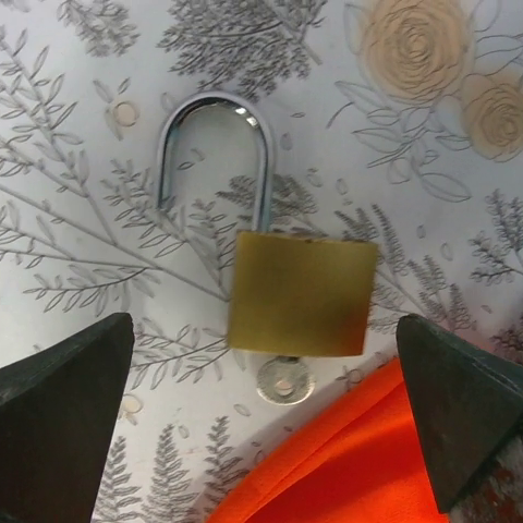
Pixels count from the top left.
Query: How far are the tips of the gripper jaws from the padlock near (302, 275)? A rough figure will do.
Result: 2 cm.
